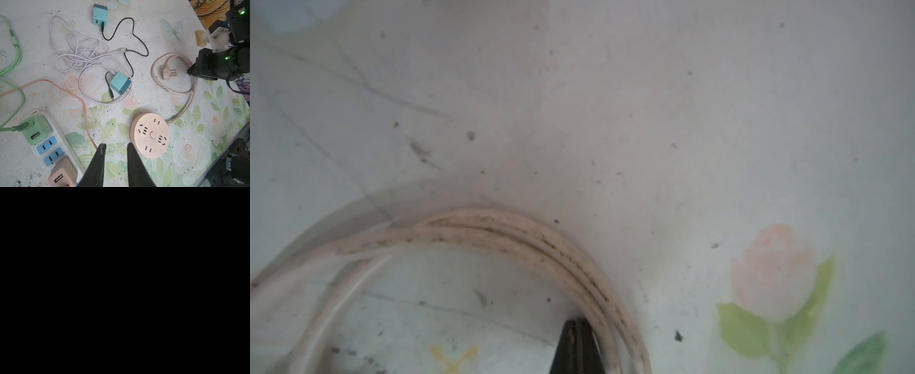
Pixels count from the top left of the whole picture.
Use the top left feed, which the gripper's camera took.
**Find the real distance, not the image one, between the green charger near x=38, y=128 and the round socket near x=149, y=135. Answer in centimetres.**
23 cm

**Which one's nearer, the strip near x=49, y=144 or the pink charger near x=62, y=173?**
the pink charger

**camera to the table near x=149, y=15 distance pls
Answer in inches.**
15 in

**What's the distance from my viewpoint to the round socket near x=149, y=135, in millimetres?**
271 mm

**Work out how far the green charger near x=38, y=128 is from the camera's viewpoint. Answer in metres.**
0.16 m

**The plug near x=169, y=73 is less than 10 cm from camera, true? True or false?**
false

